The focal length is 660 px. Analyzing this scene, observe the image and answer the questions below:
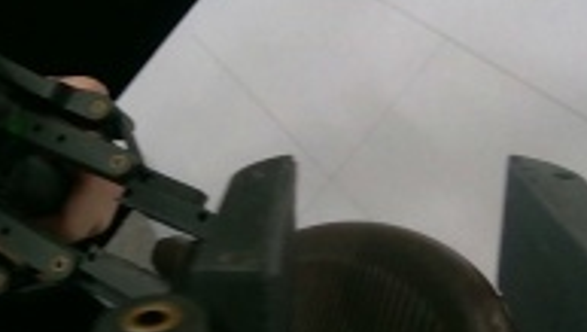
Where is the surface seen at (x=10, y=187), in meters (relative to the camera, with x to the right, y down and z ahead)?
(-0.100, 0.008, 0.243)

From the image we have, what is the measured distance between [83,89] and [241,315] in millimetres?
179

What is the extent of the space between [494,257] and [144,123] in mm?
314

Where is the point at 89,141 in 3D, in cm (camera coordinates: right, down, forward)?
(-6.8, -0.8, 22.7)

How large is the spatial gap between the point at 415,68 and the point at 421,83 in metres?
0.01

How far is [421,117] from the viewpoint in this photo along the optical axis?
1.047 feet

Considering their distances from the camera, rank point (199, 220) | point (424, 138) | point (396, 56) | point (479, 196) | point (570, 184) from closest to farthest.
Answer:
1. point (570, 184)
2. point (199, 220)
3. point (479, 196)
4. point (424, 138)
5. point (396, 56)

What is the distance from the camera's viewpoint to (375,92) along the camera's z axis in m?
0.35

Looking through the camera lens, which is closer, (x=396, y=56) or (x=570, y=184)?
(x=570, y=184)

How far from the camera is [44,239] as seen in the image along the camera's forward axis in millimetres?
218

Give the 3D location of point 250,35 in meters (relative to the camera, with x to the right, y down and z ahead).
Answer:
(-0.028, -0.089, 0.456)

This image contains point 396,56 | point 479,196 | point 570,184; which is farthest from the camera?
point 396,56

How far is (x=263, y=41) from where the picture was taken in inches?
17.42

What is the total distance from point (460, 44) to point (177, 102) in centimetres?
22.9

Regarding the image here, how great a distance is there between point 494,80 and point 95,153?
0.583 feet

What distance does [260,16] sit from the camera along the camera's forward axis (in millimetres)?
459

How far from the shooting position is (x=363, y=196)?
32.3cm

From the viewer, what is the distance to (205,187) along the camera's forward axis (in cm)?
41.4

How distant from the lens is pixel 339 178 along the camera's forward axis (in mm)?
340

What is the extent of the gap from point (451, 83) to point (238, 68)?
0.578 feet

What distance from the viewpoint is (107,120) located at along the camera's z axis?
0.759ft

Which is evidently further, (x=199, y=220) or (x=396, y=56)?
(x=396, y=56)
